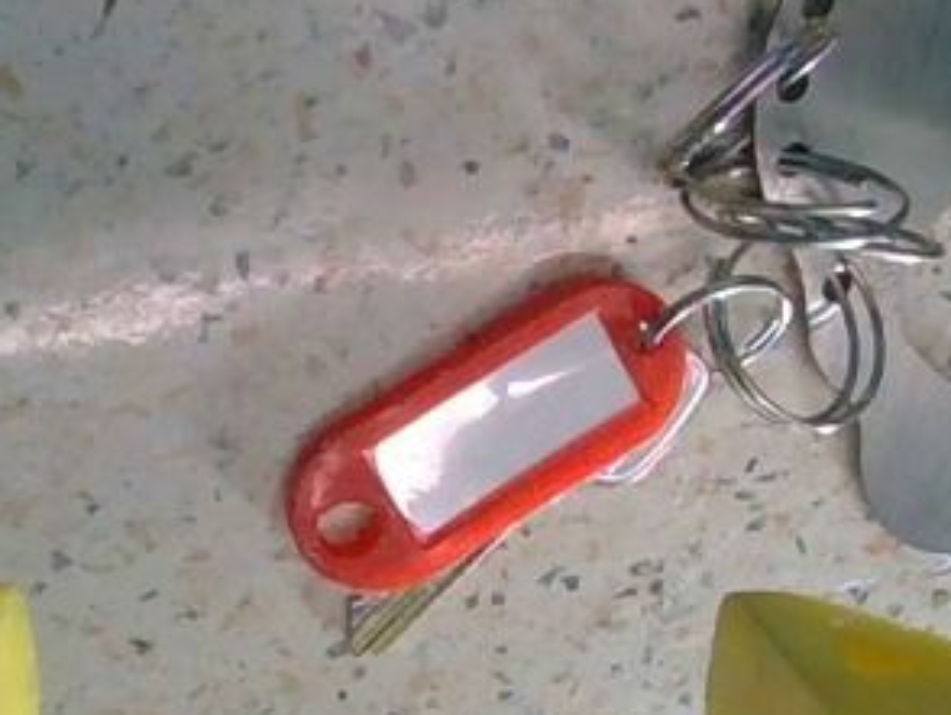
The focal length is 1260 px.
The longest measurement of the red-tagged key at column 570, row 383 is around 1.8 inches.
